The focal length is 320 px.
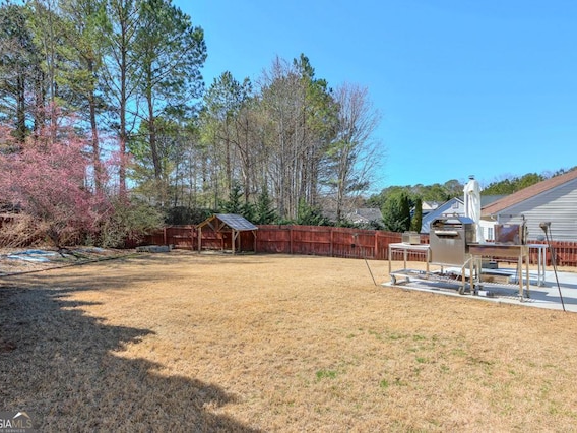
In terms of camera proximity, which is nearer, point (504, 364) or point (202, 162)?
point (504, 364)

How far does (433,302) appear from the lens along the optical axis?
5.57 m

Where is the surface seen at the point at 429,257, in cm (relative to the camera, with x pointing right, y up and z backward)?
(279, -81, -629)

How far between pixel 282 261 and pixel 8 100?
16.1 meters

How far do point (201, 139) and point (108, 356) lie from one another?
20.5 meters

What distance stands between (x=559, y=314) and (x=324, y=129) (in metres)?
18.2

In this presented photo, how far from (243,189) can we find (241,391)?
2149 centimetres

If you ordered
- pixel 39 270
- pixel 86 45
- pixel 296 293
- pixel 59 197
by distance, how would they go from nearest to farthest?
1. pixel 296 293
2. pixel 39 270
3. pixel 59 197
4. pixel 86 45

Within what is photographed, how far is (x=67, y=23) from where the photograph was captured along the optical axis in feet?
52.2

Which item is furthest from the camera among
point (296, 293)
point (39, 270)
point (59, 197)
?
point (59, 197)

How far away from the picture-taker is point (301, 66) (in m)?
19.9

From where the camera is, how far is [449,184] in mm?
55914

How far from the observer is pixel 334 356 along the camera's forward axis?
3257 millimetres

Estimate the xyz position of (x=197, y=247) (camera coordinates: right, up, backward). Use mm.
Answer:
(-5007, -1707, -17726)

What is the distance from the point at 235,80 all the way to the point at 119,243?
43.6ft

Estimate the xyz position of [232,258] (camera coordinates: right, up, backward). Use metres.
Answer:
(-2.46, -1.85, -14.06)

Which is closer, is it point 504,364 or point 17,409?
point 17,409

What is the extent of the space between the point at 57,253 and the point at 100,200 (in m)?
2.89

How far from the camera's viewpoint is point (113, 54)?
17.1 m

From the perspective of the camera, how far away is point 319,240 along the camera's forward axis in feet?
54.0

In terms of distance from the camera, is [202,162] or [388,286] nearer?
[388,286]

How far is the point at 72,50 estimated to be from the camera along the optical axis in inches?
635

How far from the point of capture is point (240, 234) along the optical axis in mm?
17499
